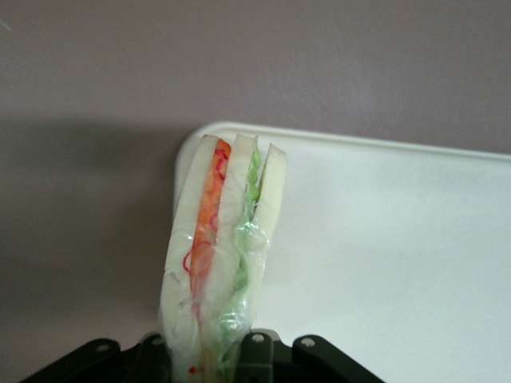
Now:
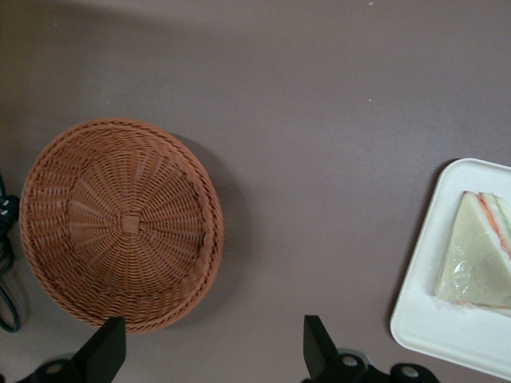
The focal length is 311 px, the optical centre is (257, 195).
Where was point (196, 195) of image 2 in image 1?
out of view
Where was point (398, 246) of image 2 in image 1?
[146, 294]
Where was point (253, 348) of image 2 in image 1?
out of view
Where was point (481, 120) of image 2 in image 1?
[229, 47]
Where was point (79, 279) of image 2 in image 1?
out of view
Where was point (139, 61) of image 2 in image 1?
out of view
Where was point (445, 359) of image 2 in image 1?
out of view
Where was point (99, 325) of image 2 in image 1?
out of view
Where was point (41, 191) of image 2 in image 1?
out of view
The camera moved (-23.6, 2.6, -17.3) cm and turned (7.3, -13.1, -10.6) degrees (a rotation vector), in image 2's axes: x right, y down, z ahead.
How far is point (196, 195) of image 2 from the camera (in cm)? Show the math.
Same point in image 1: out of view, so can't triangulate
Depth ≈ 43.8 cm
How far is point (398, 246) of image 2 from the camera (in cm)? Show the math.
Same point in image 1: (146, 294)
Lens distortion: small
Corrected for the turn = (146, 294) rotated by (-7.3, 13.1, 10.6) degrees = (199, 316)
Parallax in x = 199 - 398 = -199 px
Pixels from centre = 199 - 257 = -58 px
Depth = (focal length * move right - pixels from centre * move ahead) / parallax = (311 * (-23.6) - (-58) * (-17.3)) / (-199) = (-7339.6 - 1003.4) / (-199) = -8343 / (-199) = 41.9 cm
